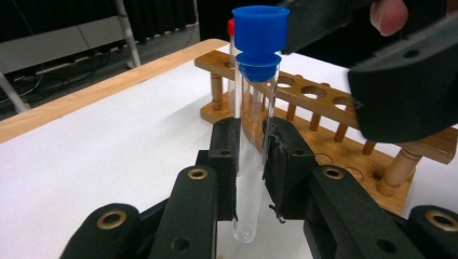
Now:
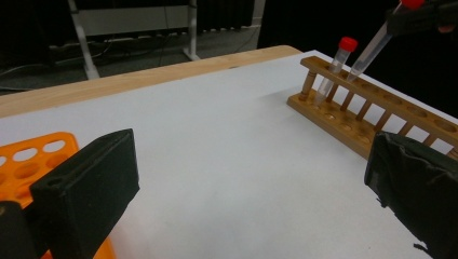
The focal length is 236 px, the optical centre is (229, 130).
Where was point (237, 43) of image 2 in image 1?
[184, 44]
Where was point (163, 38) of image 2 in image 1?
[103, 56]
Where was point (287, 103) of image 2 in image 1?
[201, 116]
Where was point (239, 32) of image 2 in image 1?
[185, 32]
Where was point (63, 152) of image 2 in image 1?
out of view
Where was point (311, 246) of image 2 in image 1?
out of view
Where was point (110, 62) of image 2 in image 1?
[47, 95]
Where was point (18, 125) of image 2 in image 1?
out of view
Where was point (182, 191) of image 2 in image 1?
out of view
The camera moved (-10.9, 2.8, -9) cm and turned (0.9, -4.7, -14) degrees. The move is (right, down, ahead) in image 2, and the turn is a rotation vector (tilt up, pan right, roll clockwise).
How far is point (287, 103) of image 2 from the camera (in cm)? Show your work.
In image 1: (201, 116)
Lens distortion: small
With the camera's turn undone = (201, 116) rotated by (-0.9, 4.7, 14) degrees = (224, 116)
Parallax in x = 224 - 287 = -63 px
Pixels from centre = 224 - 229 = -5 px
Depth = (focal length · move right - pixels from centre · move ahead) / parallax = (236 · (-10.9) - (-5) · (-9)) / (-63) = (-2572.4 - 45) / (-63) = -2617.4 / (-63) = 41.5 cm
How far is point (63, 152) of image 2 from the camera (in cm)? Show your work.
In image 1: out of view, so can't triangulate
Estimated depth ≈ 22.0 cm
